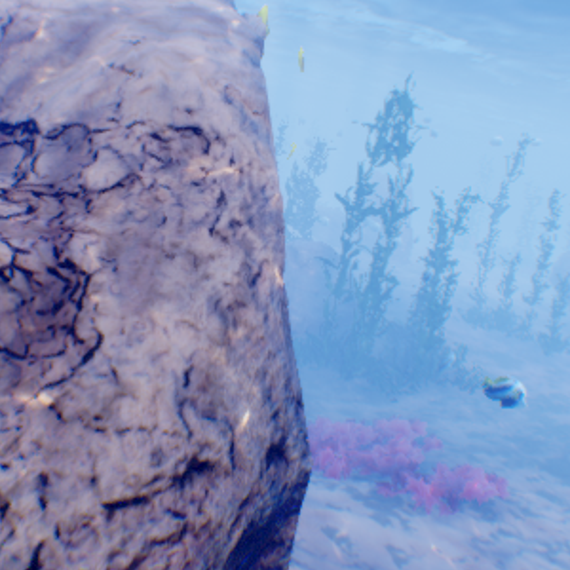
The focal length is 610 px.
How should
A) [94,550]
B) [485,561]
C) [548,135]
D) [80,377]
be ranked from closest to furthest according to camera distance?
1. [94,550]
2. [80,377]
3. [485,561]
4. [548,135]

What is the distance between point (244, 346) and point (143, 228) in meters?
1.06

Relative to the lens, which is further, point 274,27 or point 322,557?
point 274,27

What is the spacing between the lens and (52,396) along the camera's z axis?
11.9 ft

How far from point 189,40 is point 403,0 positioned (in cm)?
2531

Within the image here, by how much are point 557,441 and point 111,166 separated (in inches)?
557

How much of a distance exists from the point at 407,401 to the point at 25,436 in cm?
1475

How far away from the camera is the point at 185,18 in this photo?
539cm

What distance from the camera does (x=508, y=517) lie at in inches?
432

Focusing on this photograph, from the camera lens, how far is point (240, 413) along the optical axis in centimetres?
400

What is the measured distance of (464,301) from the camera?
28209mm

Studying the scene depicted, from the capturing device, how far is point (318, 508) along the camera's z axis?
31.6ft

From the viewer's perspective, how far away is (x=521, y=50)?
32.1m

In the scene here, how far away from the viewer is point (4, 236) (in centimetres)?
388

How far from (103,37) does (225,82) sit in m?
1.40

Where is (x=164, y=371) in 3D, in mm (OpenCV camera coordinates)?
(-747, 501, 3771)

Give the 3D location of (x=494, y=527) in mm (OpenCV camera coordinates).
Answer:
(3298, 3752, 10516)

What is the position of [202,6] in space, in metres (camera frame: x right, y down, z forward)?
(-0.84, -2.82, 5.77)

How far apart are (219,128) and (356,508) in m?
7.40

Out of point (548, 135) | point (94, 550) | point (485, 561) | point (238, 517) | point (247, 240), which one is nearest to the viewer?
point (94, 550)

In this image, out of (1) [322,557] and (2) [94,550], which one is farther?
(1) [322,557]

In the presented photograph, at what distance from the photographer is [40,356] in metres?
3.78

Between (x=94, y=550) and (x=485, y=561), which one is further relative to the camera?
(x=485, y=561)
